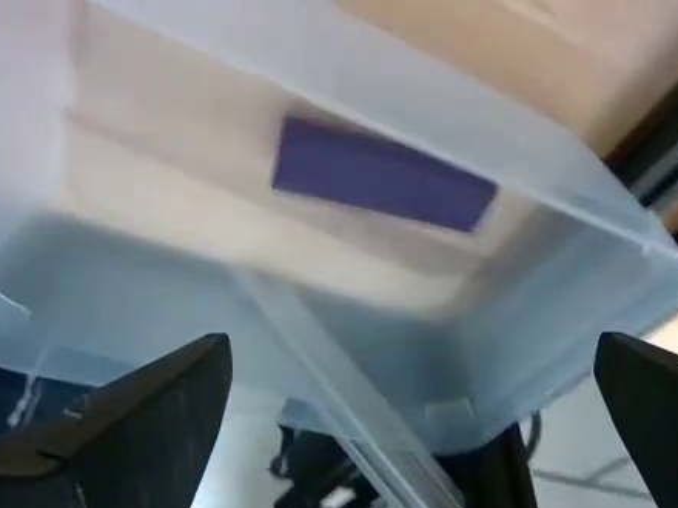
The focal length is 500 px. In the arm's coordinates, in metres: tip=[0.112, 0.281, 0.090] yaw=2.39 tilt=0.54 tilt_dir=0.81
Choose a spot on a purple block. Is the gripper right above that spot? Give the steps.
Purple block: pixel (347, 168)
Where the gripper would land: (412, 115)
Error right in the image: about -0.023 m
Error up in the image: about -0.017 m
Image right, in the arm's axes = (cos(yaw), sin(yaw)) = (cos(2.39), sin(2.39)) = (-0.731, 0.683)
Image up, in the arm's axes = (-sin(yaw), cos(yaw)) = (-0.683, -0.731)
Move = error right * image right + error up * image up = -0.023 * (-0.731, 0.683) + (-0.017) * (-0.683, -0.731) = (0.028, -0.003) m
New position = tip + move = (0.112, 0.281) + (0.028, -0.003) = (0.140, 0.278) m
Distance to move = sqrt(0.028^2 + (-0.003)^2) = 0.028 m
Lined up (within 0.02 m)? 0.028 >= 0.02, so no
